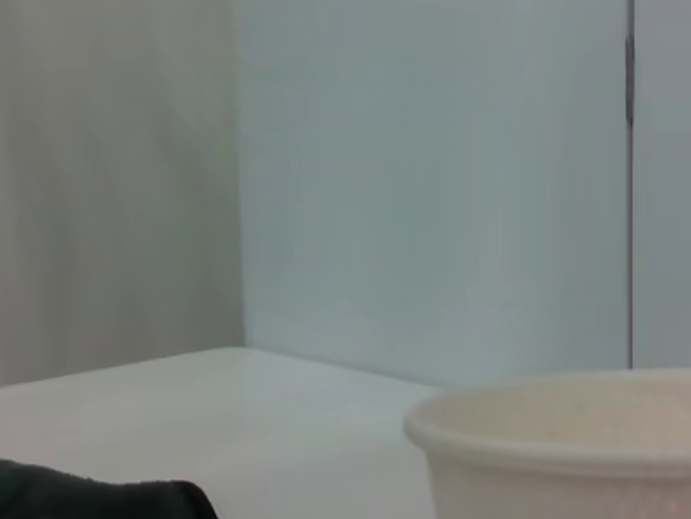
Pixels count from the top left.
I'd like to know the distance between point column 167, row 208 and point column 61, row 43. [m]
0.279 m
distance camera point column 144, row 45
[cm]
123.8 cm
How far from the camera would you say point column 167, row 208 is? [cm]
125.0 cm
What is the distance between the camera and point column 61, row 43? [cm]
135.6 cm
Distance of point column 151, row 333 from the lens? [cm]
130.5 cm
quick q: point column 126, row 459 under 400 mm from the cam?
no
